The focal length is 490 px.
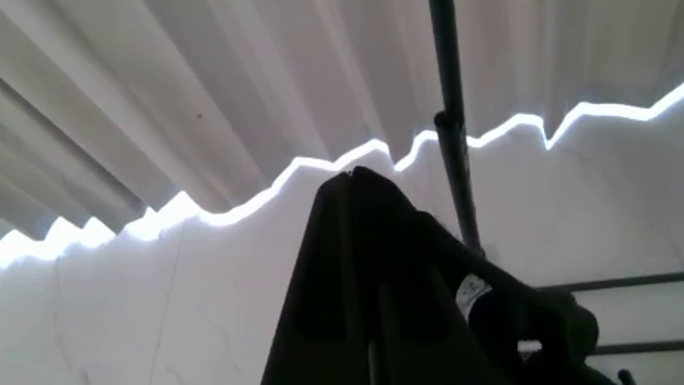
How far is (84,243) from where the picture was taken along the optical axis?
1525 millimetres

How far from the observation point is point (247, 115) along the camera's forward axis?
1302mm

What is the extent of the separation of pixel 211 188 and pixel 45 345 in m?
0.701

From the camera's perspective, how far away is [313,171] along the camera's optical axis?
142.8 cm

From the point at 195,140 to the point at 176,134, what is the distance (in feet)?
0.198

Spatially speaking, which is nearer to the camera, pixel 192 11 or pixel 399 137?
pixel 192 11

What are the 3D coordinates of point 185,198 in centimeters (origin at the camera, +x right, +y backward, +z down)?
(-49.4, -149.5, 2.0)

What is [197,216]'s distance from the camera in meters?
1.462

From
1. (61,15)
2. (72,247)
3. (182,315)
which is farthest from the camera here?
(72,247)

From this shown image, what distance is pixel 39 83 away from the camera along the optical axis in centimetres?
105.3

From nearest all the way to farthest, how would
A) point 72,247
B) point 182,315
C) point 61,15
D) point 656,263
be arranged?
1. point 61,15
2. point 656,263
3. point 182,315
4. point 72,247

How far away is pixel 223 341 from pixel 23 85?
0.787 metres

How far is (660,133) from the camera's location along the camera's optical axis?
3.986ft

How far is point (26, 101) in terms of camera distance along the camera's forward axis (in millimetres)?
1095

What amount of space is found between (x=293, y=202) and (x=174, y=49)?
536 millimetres

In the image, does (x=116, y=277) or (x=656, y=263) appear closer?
(x=656, y=263)

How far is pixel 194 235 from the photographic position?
1.435 meters

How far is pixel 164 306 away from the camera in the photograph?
4.427 feet

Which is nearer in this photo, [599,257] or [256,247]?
[599,257]

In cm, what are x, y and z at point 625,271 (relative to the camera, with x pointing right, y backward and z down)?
(62.6, -109.8, 17.6)

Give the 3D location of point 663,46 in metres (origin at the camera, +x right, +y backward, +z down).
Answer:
(0.742, -1.159, -0.336)

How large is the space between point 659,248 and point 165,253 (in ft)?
4.194

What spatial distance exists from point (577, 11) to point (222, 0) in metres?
0.764
